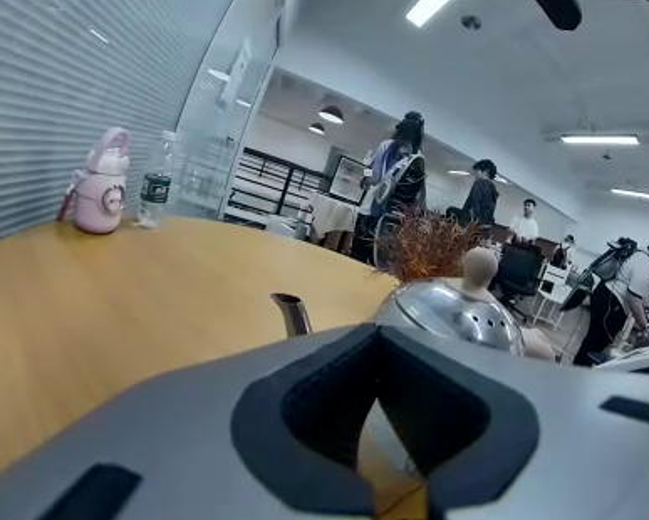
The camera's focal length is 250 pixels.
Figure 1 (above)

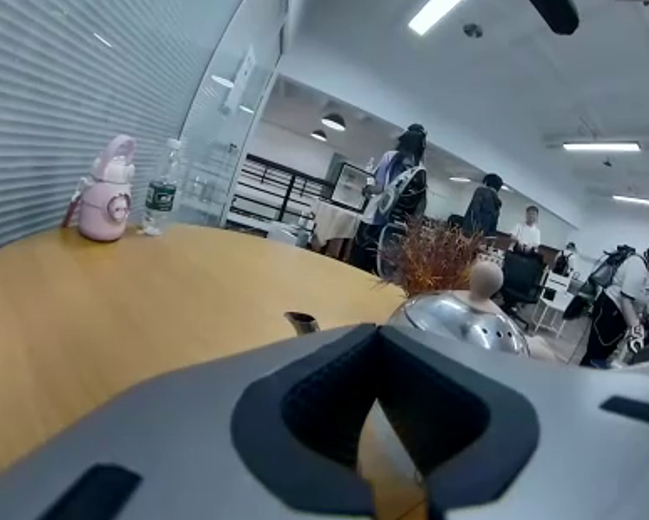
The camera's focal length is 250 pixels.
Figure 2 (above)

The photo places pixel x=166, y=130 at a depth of ninety-five centimetres.
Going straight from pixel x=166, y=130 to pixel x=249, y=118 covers one hundred eighty centimetres.
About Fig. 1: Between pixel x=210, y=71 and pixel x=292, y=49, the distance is two hundred thirty-two centimetres.
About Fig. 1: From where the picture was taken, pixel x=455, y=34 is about two hundred thirty-three centimetres away.
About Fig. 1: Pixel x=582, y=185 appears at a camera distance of three hundred eighty-nine centimetres.
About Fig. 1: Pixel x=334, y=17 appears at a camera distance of two hundred fifty-two centimetres.
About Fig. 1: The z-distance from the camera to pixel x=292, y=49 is two hundred sixty-five centimetres.
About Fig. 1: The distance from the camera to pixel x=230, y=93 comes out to one hundred sixty-four centimetres.
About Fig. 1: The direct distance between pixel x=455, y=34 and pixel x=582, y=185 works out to four hundred eighty-five centimetres.
